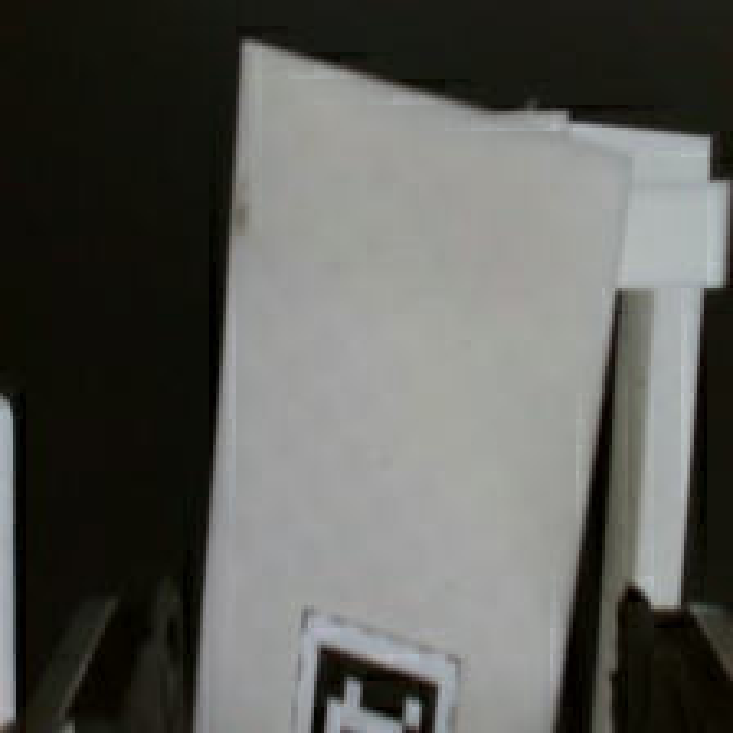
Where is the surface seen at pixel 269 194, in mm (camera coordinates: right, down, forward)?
(-17, -16, 87)

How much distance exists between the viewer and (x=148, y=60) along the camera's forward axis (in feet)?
0.790

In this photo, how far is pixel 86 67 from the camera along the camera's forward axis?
241 mm

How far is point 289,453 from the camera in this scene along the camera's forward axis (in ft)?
0.291

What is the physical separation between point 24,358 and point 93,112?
0.245 feet

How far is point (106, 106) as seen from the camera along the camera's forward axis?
24.2 cm

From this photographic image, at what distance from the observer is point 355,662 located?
9.0 centimetres

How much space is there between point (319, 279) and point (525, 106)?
185mm

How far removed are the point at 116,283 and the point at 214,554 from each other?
0.188 meters

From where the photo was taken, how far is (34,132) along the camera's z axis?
24.3cm

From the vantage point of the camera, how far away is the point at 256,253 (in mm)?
88

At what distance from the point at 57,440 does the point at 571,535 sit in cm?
24.8

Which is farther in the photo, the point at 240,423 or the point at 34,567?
the point at 34,567

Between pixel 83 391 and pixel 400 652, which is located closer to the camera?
pixel 400 652

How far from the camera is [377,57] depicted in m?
0.240

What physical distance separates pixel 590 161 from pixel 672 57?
19.6 centimetres

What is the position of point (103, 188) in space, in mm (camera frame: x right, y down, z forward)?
(-126, -46, 244)

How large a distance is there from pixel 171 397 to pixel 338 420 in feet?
0.612

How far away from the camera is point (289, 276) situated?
0.287ft

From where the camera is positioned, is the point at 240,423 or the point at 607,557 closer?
the point at 240,423

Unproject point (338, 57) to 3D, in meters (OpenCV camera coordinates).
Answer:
(-0.015, -0.079, 0.240)
